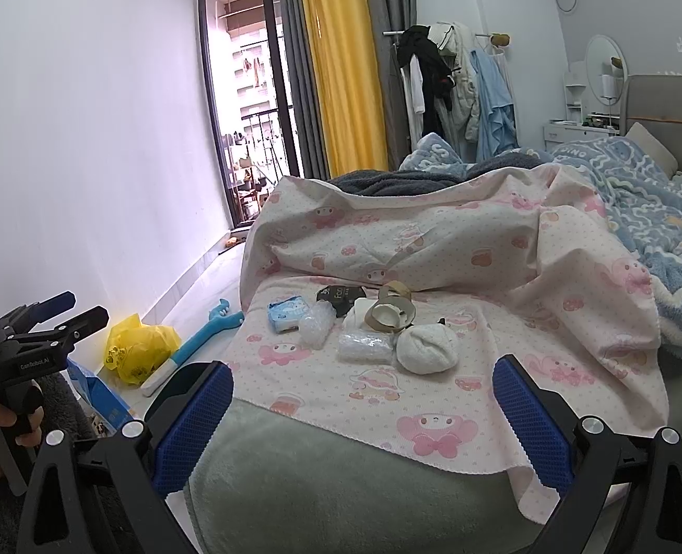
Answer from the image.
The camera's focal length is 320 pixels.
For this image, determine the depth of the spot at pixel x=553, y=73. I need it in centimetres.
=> 177.8
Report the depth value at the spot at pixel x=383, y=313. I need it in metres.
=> 0.359
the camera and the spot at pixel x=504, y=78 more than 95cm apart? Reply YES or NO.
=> YES
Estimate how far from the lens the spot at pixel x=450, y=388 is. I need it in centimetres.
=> 29.3
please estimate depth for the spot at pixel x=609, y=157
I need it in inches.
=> 38.5
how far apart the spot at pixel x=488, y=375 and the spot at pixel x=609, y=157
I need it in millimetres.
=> 1389
